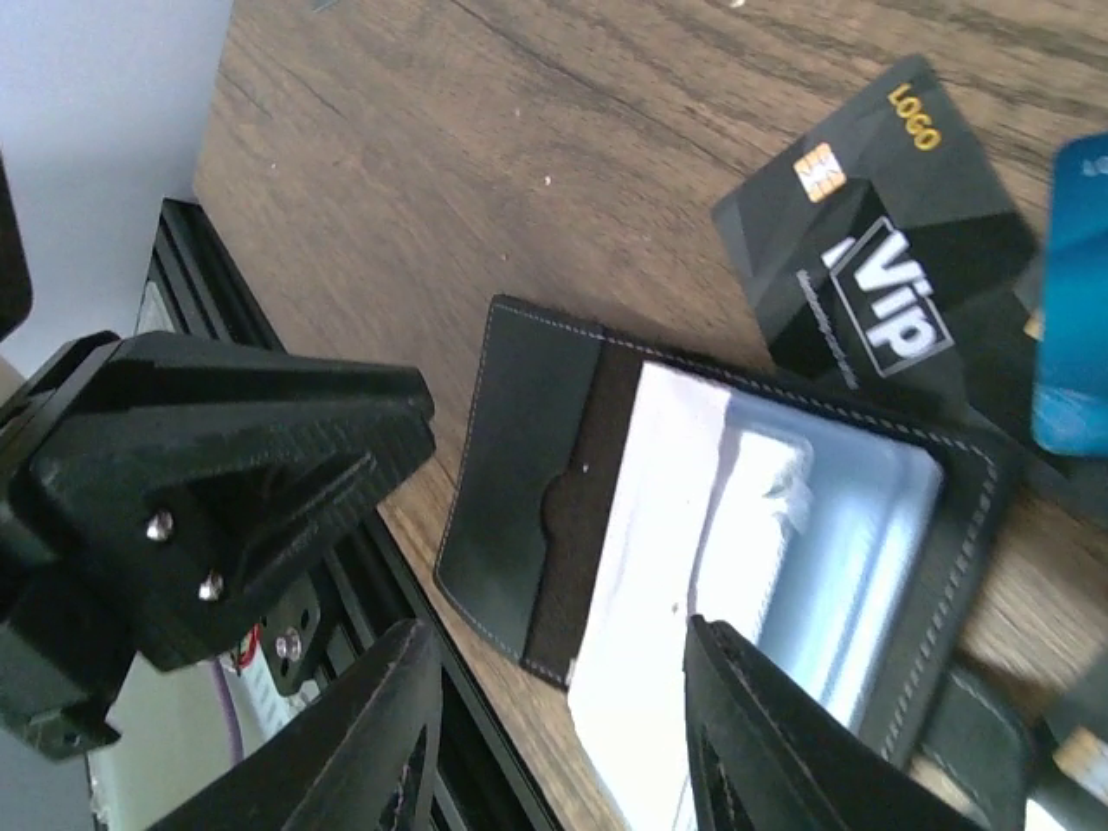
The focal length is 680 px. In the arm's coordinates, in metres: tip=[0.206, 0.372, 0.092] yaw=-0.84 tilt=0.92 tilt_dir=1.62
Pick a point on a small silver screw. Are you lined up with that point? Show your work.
Small silver screw: pixel (160, 527)
Going straight down, the gripper lands at: (743, 611)
Offset right in the image ≈ -0.101 m
Offset up in the image ≈ 0.014 m
Image right, in the arm's axes = (cos(yaw), sin(yaw)) = (cos(-0.84), sin(-0.84)) = (0.667, -0.745)
Image up, in the arm's axes = (-sin(yaw), cos(yaw)) = (0.745, 0.667)
Move = offset right × image right + offset up × image up = -0.101 × (0.667, -0.745) + 0.014 × (0.745, 0.667) = (-0.057, 0.085) m
Target = tip + move = (0.206, 0.372) + (-0.057, 0.085) = (0.149, 0.457) m
Distance to move = √((-0.057)² + 0.085²) = 0.102 m
Lined up (within 0.02 m)? 0.102 ≥ 0.02, so no
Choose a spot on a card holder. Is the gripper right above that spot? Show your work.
Card holder: pixel (516, 563)
Going straight down, the gripper lands at: (743, 611)
Offset right in the image ≈ -0.086 m
Offset up in the image ≈ 0.000 m
Image right, in the arm's axes = (cos(yaw), sin(yaw)) = (cos(-0.84), sin(-0.84)) = (0.667, -0.745)
Image up, in the arm's axes = (-sin(yaw), cos(yaw)) = (0.745, 0.667)
Move = offset right × image right + offset up × image up = -0.086 × (0.667, -0.745) + 0.000 × (0.745, 0.667) = (-0.057, 0.064) m
Target = tip + move = (0.206, 0.372) + (-0.057, 0.064) = (0.149, 0.436) m
Distance to move = √((-0.057)² + 0.064²) = 0.086 m
Lined up (within 0.02 m)? 0.086 ≥ 0.02, so no
